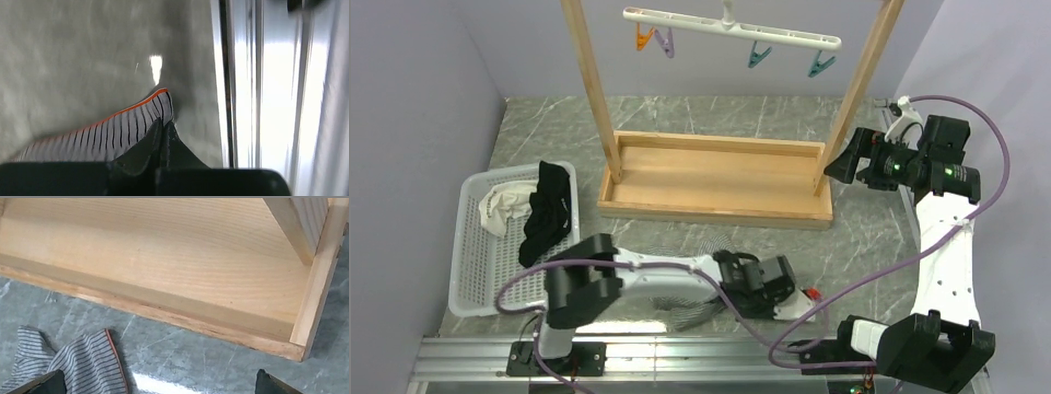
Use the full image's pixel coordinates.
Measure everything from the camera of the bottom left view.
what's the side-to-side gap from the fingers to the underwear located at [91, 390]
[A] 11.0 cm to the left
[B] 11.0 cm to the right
A
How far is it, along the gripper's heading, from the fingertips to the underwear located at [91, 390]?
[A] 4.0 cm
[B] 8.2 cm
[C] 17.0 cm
C
